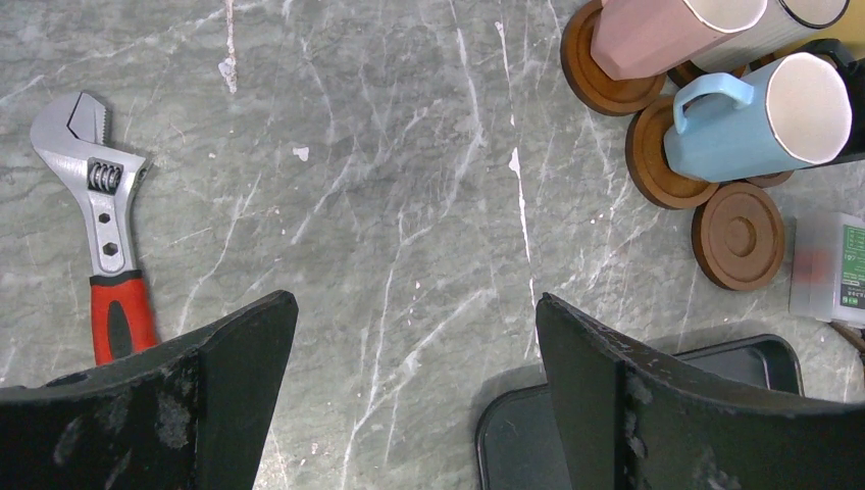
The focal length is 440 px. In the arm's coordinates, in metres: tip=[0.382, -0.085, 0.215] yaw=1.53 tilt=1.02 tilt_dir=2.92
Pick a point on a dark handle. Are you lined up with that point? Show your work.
Dark handle: at (121, 315)
Where the gripper would land if lowered vertically: (351, 297)
Error right in the picture ≈ -0.151 m
Error up in the picture ≈ -0.014 m
Picture right, in the arm's axes = (cos(yaw), sin(yaw)) = (cos(1.53), sin(1.53)) = (0.041, 0.999)
Picture up, in the arm's axes = (-sin(yaw), cos(yaw)) = (-0.999, 0.041)
Move = error right × picture right + error up × picture up = -0.151 × (0.041, 0.999) + (-0.014) × (-0.999, 0.041) = (0.008, -0.151) m
New position = tip + move = (0.382, -0.085) + (0.008, -0.151) = (0.390, -0.236) m
Distance to move = √(0.008² + (-0.151)²) = 0.151 m
Lined up (within 0.02 m)? 0.151 ≥ 0.02, so no
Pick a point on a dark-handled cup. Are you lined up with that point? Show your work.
Dark-handled cup: at (830, 48)
Where the gripper would land if lowered vertically: (351, 297)
Error right in the picture ≈ 0.361 m
Error up in the picture ≈ 0.201 m
Picture right, in the arm's axes = (cos(yaw), sin(yaw)) = (cos(1.53), sin(1.53)) = (0.041, 0.999)
Picture up, in the arm's axes = (-sin(yaw), cos(yaw)) = (-0.999, 0.041)
Move = error right × picture right + error up × picture up = 0.361 × (0.041, 0.999) + 0.201 × (-0.999, 0.041) = (-0.186, 0.369) m
New position = tip + move = (0.382, -0.085) + (-0.186, 0.369) = (0.196, 0.284) m
Distance to move = √((-0.186)² + 0.369²) = 0.413 m
Lined up (within 0.02 m)? 0.413 ≥ 0.02, so no
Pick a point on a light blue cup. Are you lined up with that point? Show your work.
Light blue cup: at (767, 125)
Where the gripper would land if lowered vertically: (351, 297)
Error right in the picture ≈ 0.273 m
Error up in the picture ≈ 0.123 m
Picture right, in the arm's axes = (cos(yaw), sin(yaw)) = (cos(1.53), sin(1.53)) = (0.041, 0.999)
Picture up, in the arm's axes = (-sin(yaw), cos(yaw)) = (-0.999, 0.041)
Move = error right × picture right + error up × picture up = 0.273 × (0.041, 0.999) + 0.123 × (-0.999, 0.041) = (-0.112, 0.278) m
New position = tip + move = (0.382, -0.085) + (-0.112, 0.278) = (0.270, 0.193) m
Distance to move = √((-0.112)² + 0.278²) = 0.300 m
Lined up (within 0.02 m)? 0.300 ≥ 0.02, so no
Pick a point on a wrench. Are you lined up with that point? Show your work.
Wrench: at (100, 173)
Where the gripper would land if lowered vertically: (351, 297)
Error right in the picture ≈ -0.169 m
Error up in the picture ≈ 0.079 m
Picture right, in the arm's axes = (cos(yaw), sin(yaw)) = (cos(1.53), sin(1.53)) = (0.041, 0.999)
Picture up, in the arm's axes = (-sin(yaw), cos(yaw)) = (-0.999, 0.041)
Move = error right × picture right + error up × picture up = -0.169 × (0.041, 0.999) + 0.079 × (-0.999, 0.041) = (-0.086, -0.166) m
New position = tip + move = (0.382, -0.085) + (-0.086, -0.166) = (0.296, -0.251) m
Distance to move = √((-0.086)² + (-0.166)²) = 0.187 m
Lined up (within 0.02 m)? 0.187 ≥ 0.02, so no
